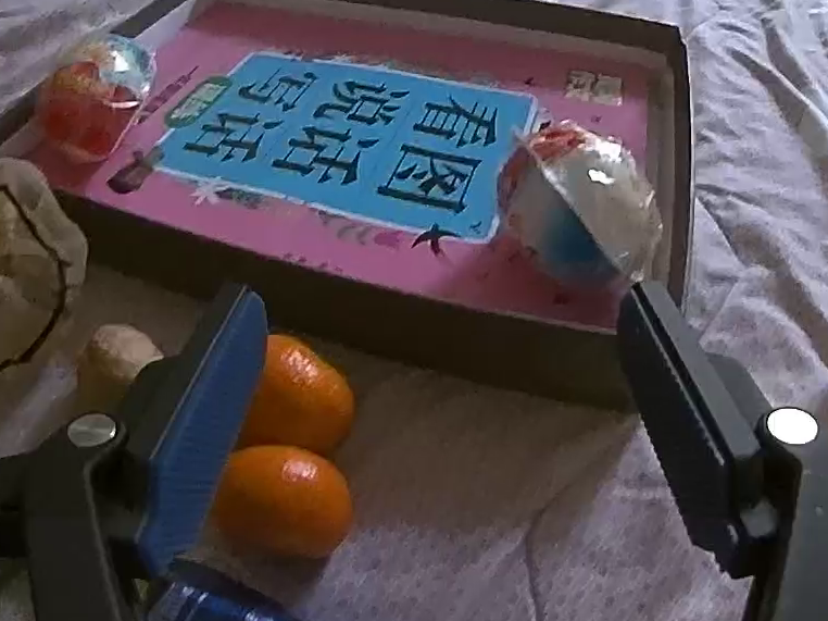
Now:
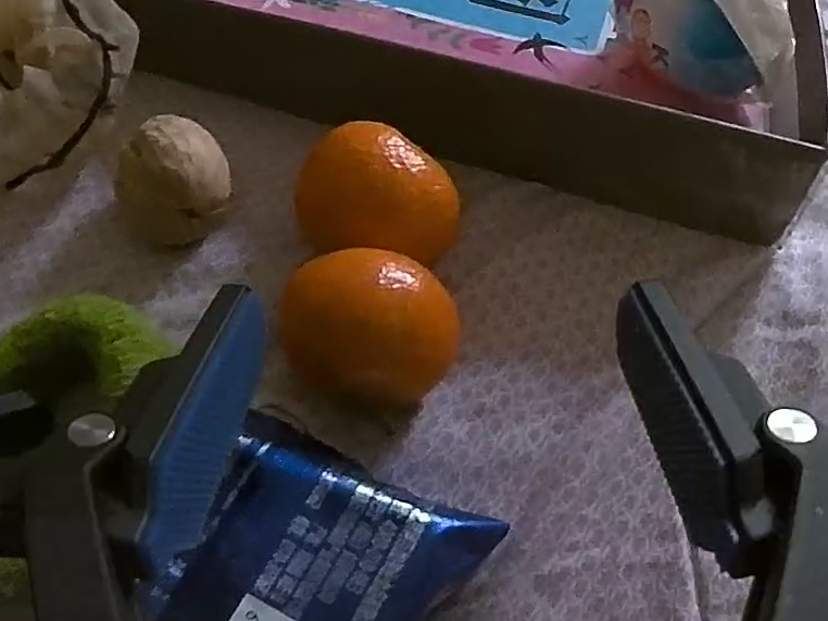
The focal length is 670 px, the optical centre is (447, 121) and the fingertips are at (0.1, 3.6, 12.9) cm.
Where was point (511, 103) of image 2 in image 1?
[399, 313]
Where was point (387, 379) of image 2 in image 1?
[297, 543]
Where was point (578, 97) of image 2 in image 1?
[454, 310]
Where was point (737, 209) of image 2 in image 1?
[602, 387]
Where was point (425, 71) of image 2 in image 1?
[324, 287]
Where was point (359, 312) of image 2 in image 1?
[271, 494]
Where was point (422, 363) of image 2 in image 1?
[321, 533]
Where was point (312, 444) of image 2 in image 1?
[241, 589]
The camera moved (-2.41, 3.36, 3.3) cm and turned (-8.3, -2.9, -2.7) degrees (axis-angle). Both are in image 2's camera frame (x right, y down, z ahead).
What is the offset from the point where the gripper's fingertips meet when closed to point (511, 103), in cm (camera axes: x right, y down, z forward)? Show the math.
In image 1: (399, 313)
Lens distortion: small
With the camera's turn undone = (399, 313) rotated by (8.3, 2.9, 2.7) degrees = (428, 210)
Disparity in y = 210 − 103 = 107 px
Pixels from centre = 210 − 121 = 89 px
Depth = (focal length × move down − pixels from centre × move ahead) / disparity = (670 × 3.36 − 89 × 3.3) / 107 = (2251.2 − 293.7) / 107 = 1957.5 / 107 = 18.3 cm
Right of the camera = (x − centre x) × depth / focal length = (511 − 447) × 18.3 / 670 = 1.7 cm
Down from the camera = (y − centre y) × depth / focal length = (103 − 121) × 18.3 / 670 = -0.5 cm
Offset = (right, down, depth) − fingertips = (1.7, -0.5, 18.3) − (0.1, 3.6, 12.9) = (1.6, -4.1, 5.4) cm
If I closed now, would that point be between the fingertips? no
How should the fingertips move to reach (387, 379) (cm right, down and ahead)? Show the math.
In image 1: (297, 543)
Lens distortion: too large to triangulate
Depth ≈ 12.6 cm
Right of the camera ≈ -1.2 cm
Down from the camera ≈ 5.1 cm
Offset = (right, down, depth) − fingertips = (-1.2, 5.1, 12.6) − (0.1, 3.6, 12.9) = (-1.3, 1.5, -0.3) cm
If I closed now, would that point be between the fingertips? maybe
